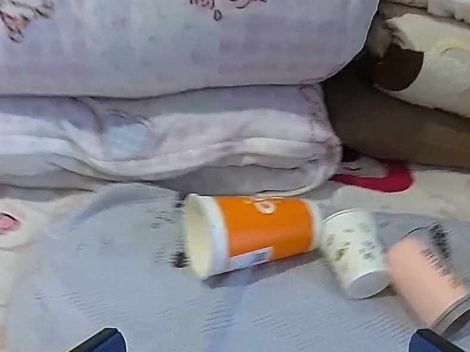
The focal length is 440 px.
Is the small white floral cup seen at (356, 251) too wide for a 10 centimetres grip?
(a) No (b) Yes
(a)
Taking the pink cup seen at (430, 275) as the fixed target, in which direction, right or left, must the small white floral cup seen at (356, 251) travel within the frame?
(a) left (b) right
(b)
